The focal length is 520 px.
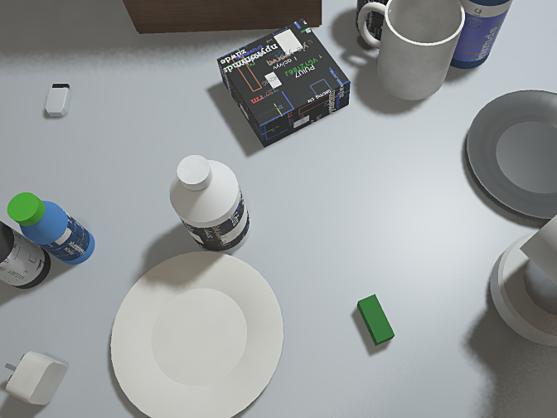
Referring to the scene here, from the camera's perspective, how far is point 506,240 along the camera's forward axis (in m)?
0.577

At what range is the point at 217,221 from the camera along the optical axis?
50.9 centimetres

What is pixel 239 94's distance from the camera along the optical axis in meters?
0.624

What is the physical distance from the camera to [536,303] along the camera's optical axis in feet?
1.673

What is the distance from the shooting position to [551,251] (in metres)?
0.423

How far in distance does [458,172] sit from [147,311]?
392 mm

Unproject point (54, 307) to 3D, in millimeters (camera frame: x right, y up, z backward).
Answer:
(-248, -109, -589)

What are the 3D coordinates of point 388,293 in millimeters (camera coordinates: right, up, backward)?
(120, -92, -565)

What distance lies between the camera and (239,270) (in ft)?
1.884

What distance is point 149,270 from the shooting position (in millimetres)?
581

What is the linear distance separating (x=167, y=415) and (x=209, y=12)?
49.8 cm

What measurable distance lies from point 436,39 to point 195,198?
0.387m

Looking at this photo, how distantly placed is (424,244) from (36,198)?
1.335ft

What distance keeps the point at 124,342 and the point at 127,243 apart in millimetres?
117

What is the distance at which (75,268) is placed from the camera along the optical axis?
605 millimetres

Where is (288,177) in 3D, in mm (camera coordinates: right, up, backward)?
(12, 38, -629)

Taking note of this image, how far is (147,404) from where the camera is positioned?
527 mm
